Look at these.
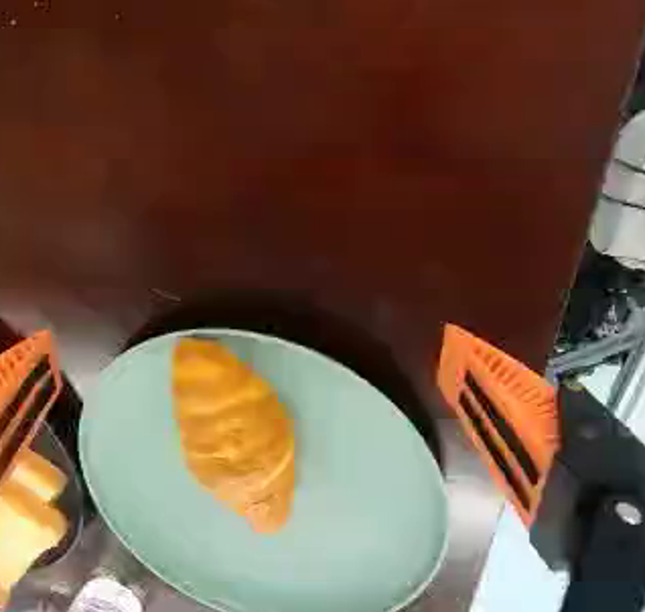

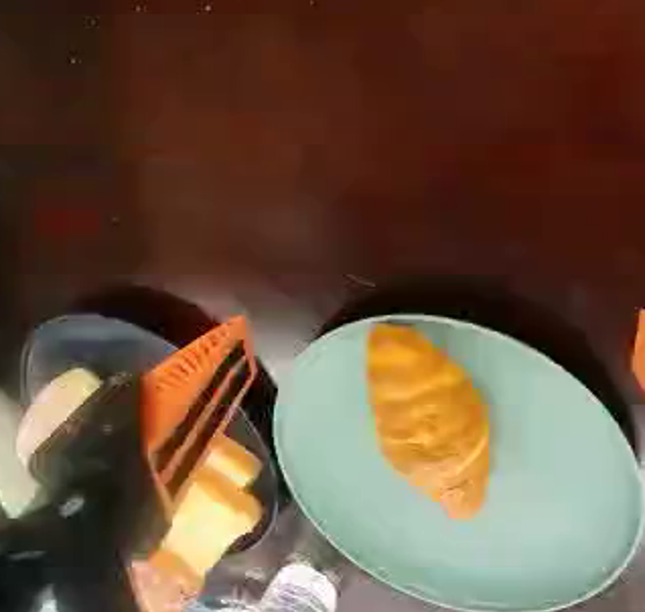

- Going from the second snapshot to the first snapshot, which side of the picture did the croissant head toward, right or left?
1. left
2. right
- 1
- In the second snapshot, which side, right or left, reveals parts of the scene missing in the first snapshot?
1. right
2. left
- 2
